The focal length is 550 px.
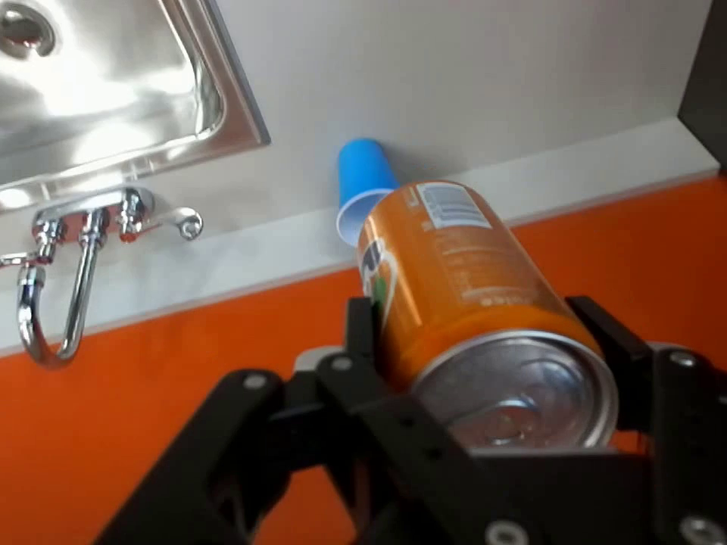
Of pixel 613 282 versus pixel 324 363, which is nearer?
pixel 324 363

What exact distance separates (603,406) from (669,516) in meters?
0.065

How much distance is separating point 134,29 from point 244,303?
0.341m

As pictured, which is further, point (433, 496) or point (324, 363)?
point (324, 363)

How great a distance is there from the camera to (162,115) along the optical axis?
672 millimetres

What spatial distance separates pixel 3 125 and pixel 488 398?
0.755 metres

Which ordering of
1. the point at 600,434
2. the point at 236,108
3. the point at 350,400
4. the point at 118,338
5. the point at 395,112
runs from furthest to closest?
the point at 118,338, the point at 395,112, the point at 236,108, the point at 600,434, the point at 350,400

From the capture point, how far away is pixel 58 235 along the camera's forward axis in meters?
0.673

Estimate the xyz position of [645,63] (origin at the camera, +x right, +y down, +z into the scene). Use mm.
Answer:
(339, -252, 658)

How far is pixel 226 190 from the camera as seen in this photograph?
0.707 metres

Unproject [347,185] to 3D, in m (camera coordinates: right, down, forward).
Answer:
(-0.018, -0.098, 0.623)

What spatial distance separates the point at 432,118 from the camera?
0.672m

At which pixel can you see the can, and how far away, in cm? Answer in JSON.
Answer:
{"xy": [469, 258], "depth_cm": 14.9}

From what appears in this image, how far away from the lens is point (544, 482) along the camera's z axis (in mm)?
88

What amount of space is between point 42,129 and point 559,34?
2.055ft

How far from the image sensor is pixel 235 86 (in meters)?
0.594

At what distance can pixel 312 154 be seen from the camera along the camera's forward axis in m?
0.686

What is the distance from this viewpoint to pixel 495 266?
0.481 ft
